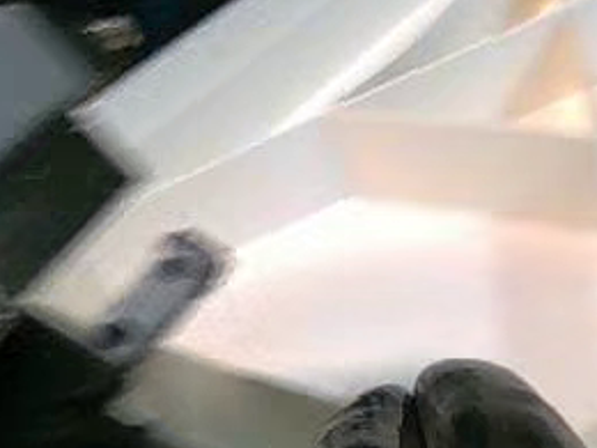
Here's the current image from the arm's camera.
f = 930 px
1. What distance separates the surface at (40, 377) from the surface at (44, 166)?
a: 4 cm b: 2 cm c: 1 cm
a: 4 cm
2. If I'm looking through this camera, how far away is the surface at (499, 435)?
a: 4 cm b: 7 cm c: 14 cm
b: 7 cm
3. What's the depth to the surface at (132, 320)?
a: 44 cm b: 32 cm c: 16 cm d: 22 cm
c: 16 cm
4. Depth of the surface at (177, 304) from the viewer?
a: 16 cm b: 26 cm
a: 16 cm
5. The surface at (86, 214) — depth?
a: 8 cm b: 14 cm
b: 14 cm
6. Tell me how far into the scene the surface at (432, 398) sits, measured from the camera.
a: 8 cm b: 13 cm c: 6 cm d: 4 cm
a: 8 cm
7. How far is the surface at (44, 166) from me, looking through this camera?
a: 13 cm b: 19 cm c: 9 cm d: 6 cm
a: 13 cm
